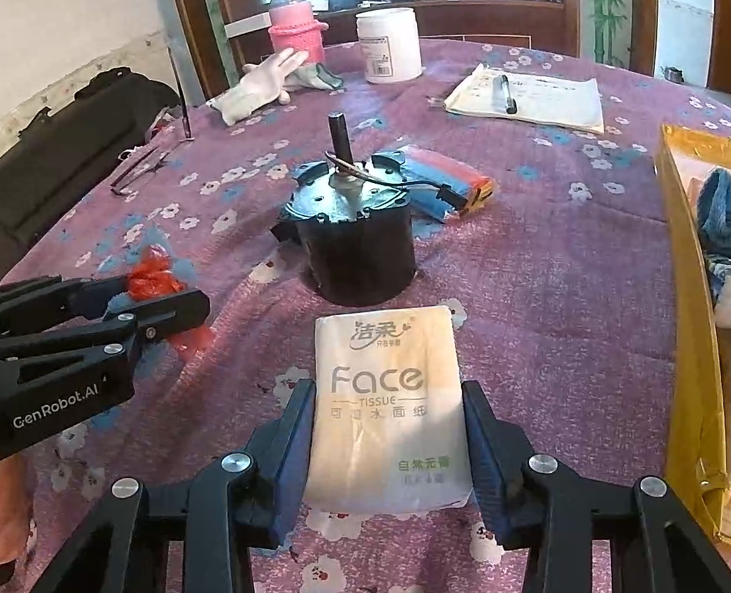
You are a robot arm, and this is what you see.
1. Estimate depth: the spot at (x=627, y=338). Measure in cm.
~15.1 centimeters
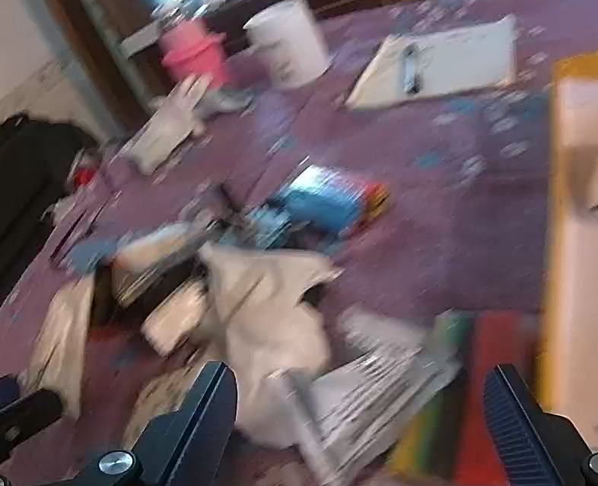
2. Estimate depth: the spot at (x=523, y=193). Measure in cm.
~27.5 centimeters
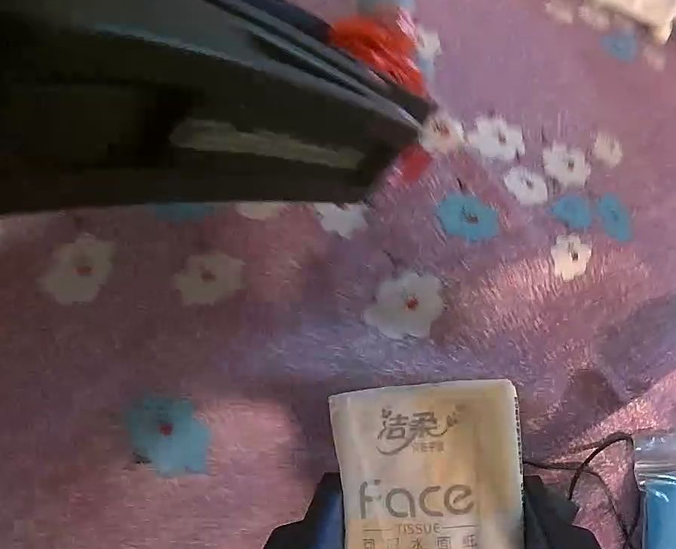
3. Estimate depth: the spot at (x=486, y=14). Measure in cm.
~21.9 centimeters
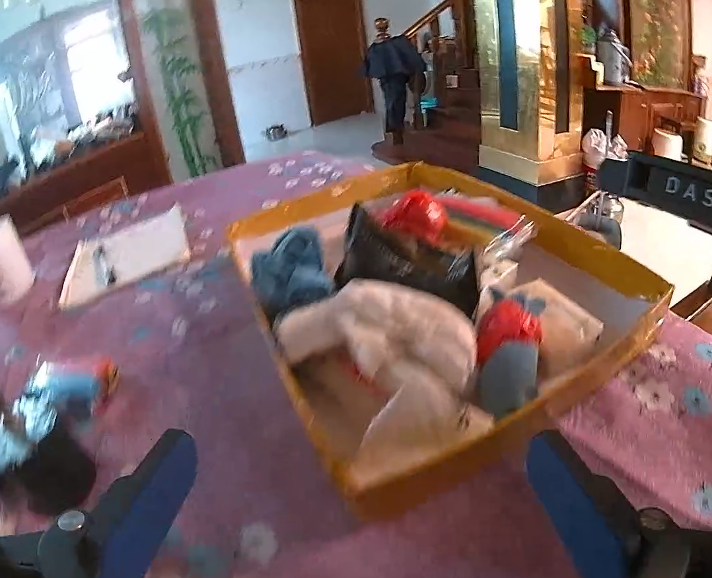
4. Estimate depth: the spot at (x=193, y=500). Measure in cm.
~18.5 centimeters
